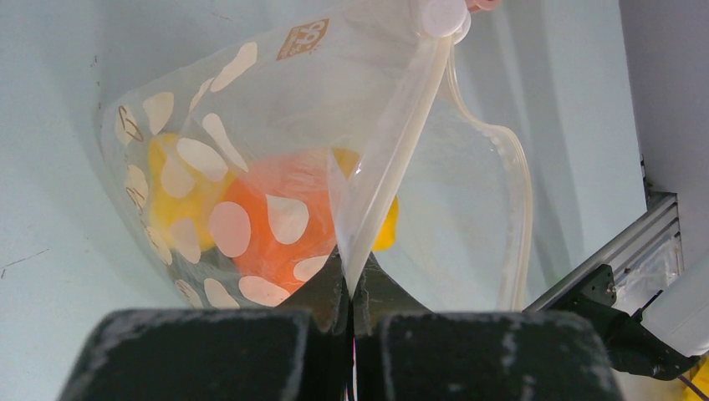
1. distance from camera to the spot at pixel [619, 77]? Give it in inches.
Around 20.2 inches
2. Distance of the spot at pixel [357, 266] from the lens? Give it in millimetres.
Around 109 millimetres
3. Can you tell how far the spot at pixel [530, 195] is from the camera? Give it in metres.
Around 0.459 metres
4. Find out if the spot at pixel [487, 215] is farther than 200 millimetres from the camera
Yes
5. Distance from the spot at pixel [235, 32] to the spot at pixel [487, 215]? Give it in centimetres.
Around 32.9 centimetres
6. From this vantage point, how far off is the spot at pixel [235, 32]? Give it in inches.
Around 11.3 inches
